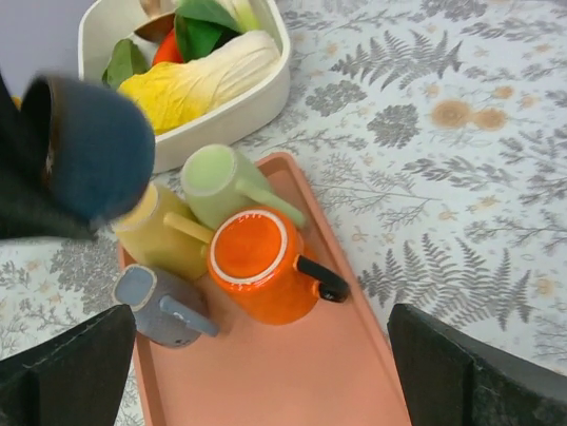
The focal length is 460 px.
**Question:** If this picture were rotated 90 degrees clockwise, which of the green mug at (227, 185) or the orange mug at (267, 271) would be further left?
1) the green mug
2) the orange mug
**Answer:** 2)

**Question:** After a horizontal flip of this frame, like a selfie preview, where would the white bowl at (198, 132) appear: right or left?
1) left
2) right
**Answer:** 2)

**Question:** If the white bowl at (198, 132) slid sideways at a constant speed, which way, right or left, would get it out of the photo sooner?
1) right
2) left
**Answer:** 2)

